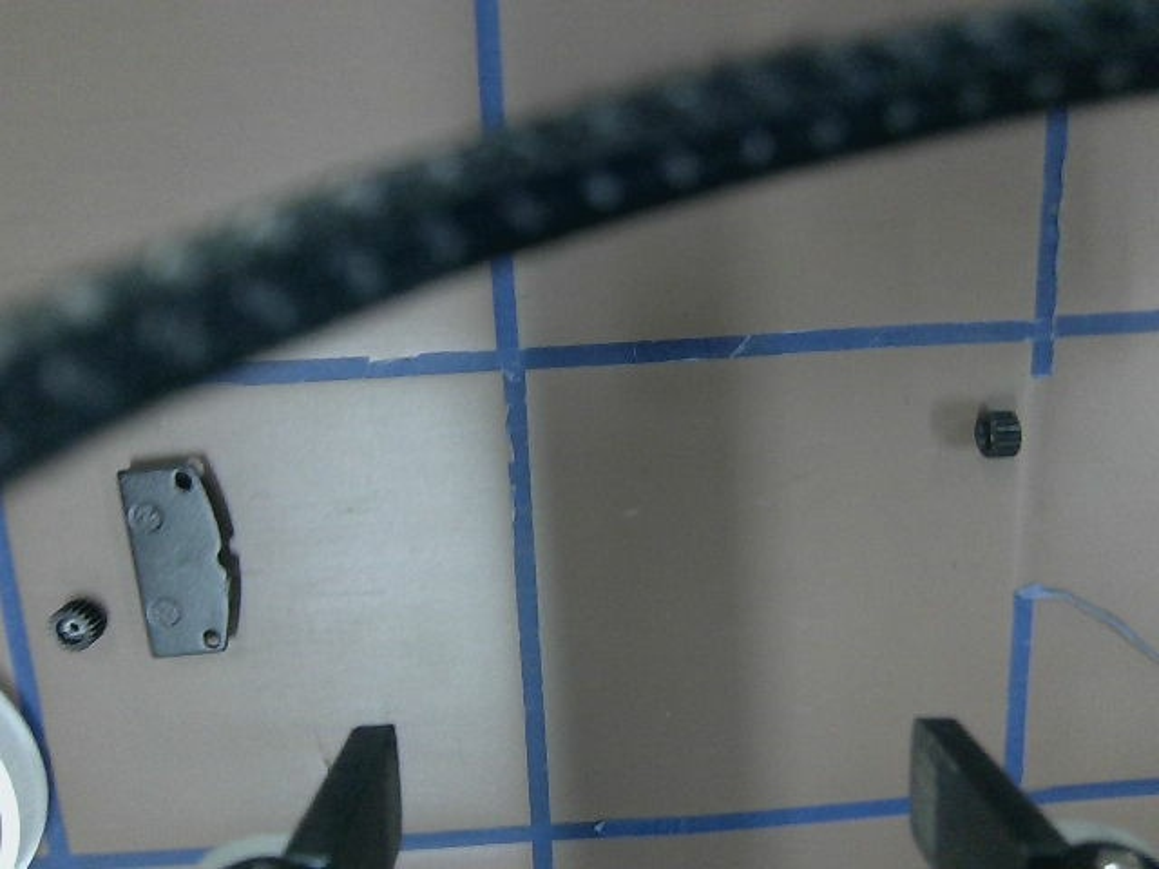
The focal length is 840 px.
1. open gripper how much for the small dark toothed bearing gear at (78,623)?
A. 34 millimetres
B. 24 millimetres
B.
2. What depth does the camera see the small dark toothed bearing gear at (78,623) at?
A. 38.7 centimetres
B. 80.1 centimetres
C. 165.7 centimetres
A.
